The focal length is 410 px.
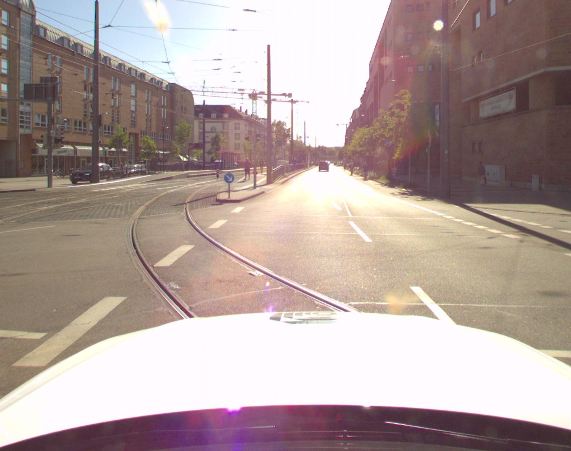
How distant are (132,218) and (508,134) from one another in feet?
76.8

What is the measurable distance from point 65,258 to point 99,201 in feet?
41.5

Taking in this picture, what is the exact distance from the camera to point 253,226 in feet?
35.6

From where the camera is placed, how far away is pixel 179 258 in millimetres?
7169

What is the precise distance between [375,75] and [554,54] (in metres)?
49.9

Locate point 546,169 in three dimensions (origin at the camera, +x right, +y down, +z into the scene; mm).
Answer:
(14069, -2999, 21447)

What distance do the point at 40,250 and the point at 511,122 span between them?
26.1 meters

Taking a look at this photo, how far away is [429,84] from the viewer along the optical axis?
45068mm

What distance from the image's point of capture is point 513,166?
2503 cm

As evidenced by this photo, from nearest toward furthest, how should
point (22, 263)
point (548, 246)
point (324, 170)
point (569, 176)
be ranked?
point (22, 263), point (548, 246), point (569, 176), point (324, 170)

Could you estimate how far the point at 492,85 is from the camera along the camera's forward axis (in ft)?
87.9

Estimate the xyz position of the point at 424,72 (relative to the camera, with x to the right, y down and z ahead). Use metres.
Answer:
(16.21, -17.53, 45.01)

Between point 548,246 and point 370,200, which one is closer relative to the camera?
point 548,246

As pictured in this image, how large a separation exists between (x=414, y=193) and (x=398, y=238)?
16.2 m

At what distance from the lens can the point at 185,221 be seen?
11894mm

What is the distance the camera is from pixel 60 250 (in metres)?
7.91

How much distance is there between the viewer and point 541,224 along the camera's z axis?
11.1 meters

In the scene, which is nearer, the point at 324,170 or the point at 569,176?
the point at 569,176

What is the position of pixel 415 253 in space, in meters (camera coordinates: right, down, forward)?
(2.29, 0.46, 7.32)

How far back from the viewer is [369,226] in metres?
10.7

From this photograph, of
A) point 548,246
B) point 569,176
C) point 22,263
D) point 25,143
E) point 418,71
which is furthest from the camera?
point 25,143

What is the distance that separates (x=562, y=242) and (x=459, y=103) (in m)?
30.3

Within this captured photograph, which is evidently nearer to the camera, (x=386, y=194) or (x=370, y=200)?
(x=370, y=200)
